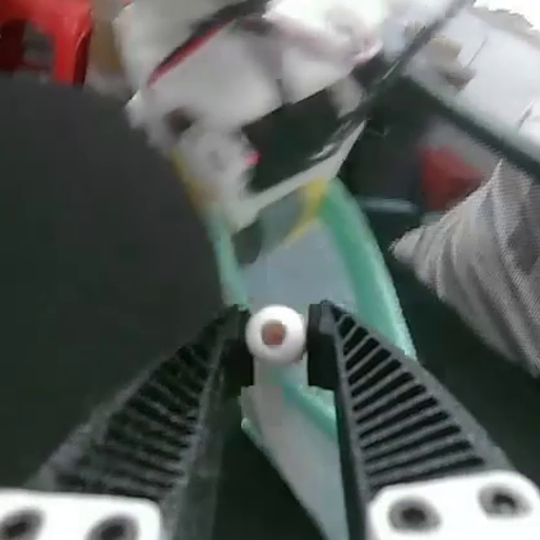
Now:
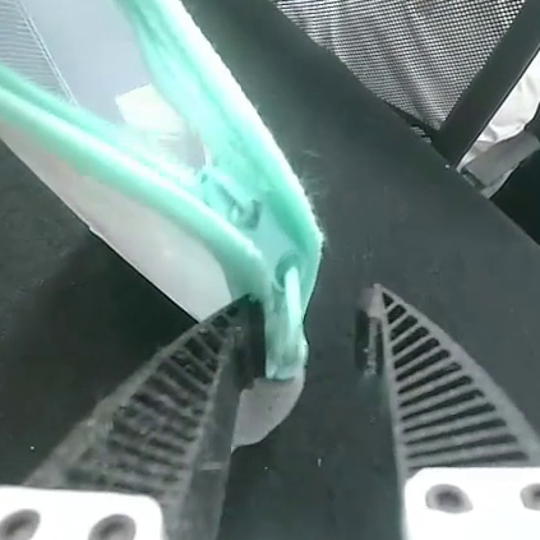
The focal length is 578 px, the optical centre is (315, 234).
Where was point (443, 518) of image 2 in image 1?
on the gripper
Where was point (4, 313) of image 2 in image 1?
hidden
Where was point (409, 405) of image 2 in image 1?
on the gripper
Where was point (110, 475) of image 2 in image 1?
on the gripper
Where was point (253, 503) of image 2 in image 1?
out of view
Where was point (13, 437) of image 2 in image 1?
out of view
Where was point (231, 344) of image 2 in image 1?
on the gripper
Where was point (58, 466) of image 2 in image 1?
on the gripper
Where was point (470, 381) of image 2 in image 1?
on the gripper
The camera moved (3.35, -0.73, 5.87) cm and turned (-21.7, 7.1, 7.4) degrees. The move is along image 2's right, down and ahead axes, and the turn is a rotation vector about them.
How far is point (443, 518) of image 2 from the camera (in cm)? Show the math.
Same point in image 1: it moves with the camera, so can't triangulate
Depth: about 7.3 cm
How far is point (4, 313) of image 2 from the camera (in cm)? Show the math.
Same point in image 1: hidden, so can't triangulate
Depth: about 25.5 cm
